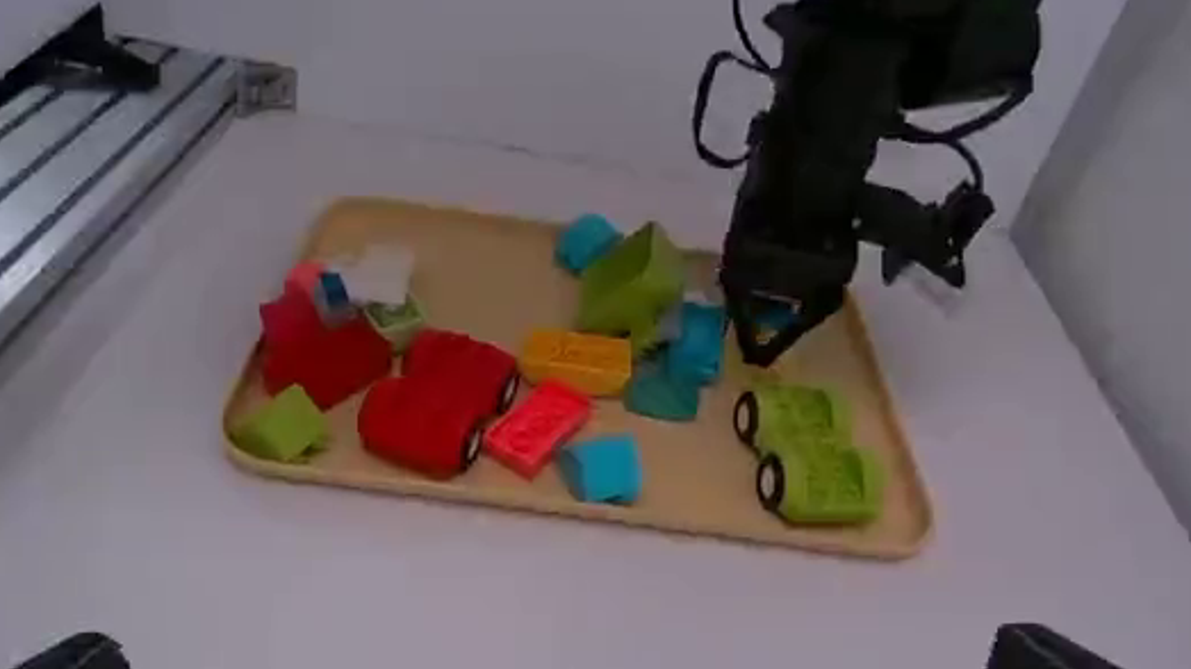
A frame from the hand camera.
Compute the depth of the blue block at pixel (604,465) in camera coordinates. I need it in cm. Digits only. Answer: 45.2
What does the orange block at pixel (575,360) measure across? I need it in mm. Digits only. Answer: 36
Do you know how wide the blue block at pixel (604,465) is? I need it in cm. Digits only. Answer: 3.9
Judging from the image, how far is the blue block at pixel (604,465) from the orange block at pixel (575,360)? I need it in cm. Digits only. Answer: 8.1
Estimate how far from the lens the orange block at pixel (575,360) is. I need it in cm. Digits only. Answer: 51.2
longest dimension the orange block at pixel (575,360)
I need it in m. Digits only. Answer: 0.061
